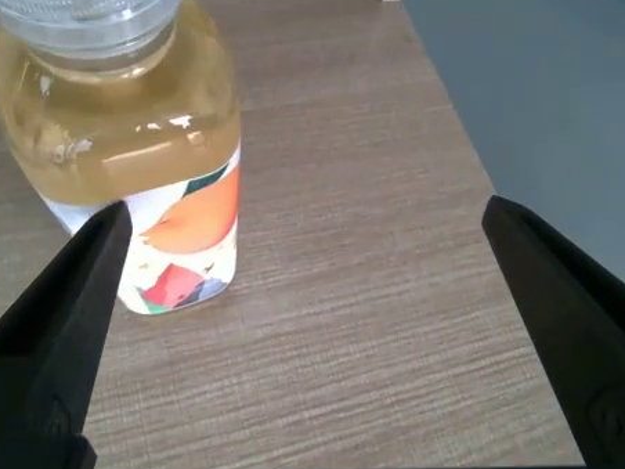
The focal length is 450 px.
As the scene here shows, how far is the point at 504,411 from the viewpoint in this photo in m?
0.24

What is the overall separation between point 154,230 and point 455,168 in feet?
0.71

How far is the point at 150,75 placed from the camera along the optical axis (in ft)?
0.32

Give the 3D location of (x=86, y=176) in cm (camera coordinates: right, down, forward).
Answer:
(-5.3, -1.4, 10.0)

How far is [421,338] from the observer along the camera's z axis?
242 millimetres

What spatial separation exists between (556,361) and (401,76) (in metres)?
0.26

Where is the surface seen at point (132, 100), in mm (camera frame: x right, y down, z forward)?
(-40, -30, 95)

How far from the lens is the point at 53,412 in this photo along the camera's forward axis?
0.07m

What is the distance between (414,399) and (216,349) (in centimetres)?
10.2

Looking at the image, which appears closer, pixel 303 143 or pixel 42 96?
pixel 42 96

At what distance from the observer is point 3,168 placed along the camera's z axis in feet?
0.75

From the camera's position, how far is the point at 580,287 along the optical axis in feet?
0.30

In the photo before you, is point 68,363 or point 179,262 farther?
point 179,262

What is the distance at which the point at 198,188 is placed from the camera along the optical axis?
0.12 meters

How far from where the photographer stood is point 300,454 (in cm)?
20.6

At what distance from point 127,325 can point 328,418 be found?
0.11m

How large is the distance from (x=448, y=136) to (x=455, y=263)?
0.294ft

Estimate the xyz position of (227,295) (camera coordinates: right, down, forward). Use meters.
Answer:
(-0.044, 0.031, 0.229)

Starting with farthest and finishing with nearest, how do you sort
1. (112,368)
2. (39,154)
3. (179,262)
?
1. (112,368)
2. (179,262)
3. (39,154)

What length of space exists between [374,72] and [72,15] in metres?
0.26

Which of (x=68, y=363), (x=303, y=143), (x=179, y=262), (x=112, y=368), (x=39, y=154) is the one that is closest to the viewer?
(x=68, y=363)

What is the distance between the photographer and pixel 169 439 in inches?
7.74

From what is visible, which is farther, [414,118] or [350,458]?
[414,118]
